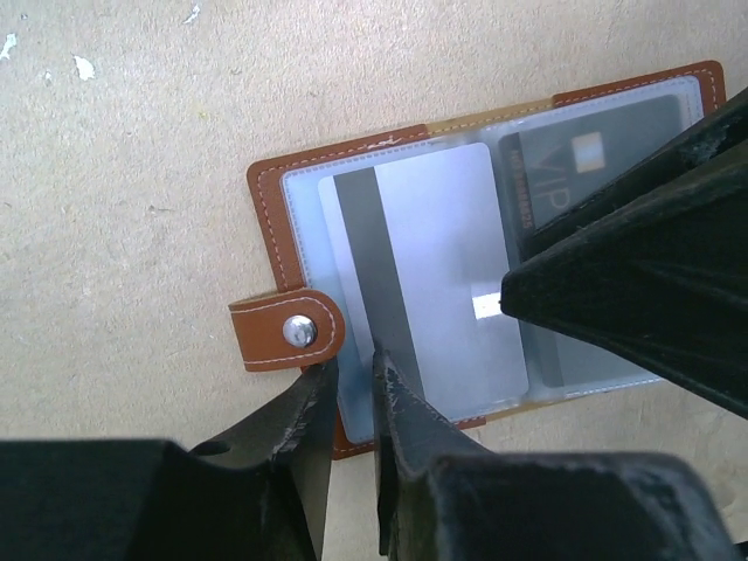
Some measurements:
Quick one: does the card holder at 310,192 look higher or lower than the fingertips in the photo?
The card holder at 310,192 is higher in the photo.
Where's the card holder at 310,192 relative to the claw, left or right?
Hmm, left.
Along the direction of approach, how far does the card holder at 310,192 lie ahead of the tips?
The card holder at 310,192 is 3.9 cm ahead.
